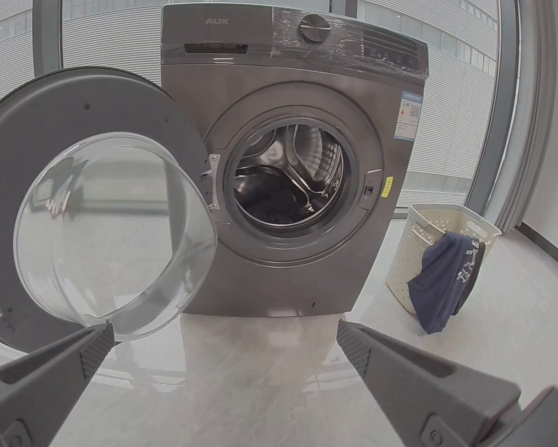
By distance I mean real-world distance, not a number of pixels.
Input: distance between the point at (369, 29) and the point at (281, 330)?
Output: 32.9 inches
Input: depth from camera for the point at (281, 330)
Output: 29.6 inches
Input: Camera-to-point at (364, 313) range?
Output: 34.0 inches
Input: Does the point at (18, 61) or the point at (306, 38) sit farther from the camera?
Output: the point at (18, 61)
